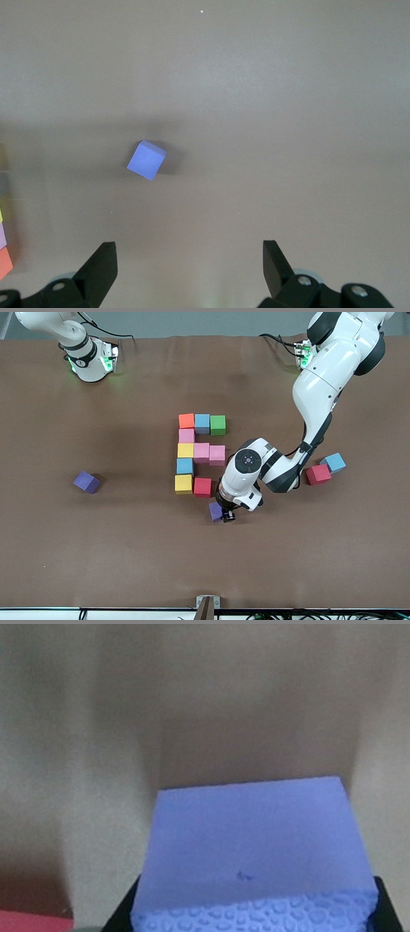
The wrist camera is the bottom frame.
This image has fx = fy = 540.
[request] Not the pixel distance, the real one: how far is the purple cube at <251, 928> from the spot at <94, 815>?
[reply] 7.4 centimetres
[request] How much distance lies between the spot at <325, 709> and the spot at <381, 720>, point to point?
[reply] 1.9 centimetres
[request] For this image, determine the depth of the purple cube at <251, 928>.
[reply] 13.3 centimetres
[request] depth from camera for the spot at <381, 720>
[reply] 16.9 centimetres
[request] Is the spot at <317, 747> nearer than 20 centimetres to the camera or not?
[reply] Yes
[request] Range to the spot at <407, 804>?
[reply] 18.2 centimetres
[request] How far away from the viewer does the spot at <318, 730> sit?
[reply] 17.1 centimetres
[request] What depth would a depth sensor at the camera report for the spot at <325, 709>?
[reply] 16.7 centimetres
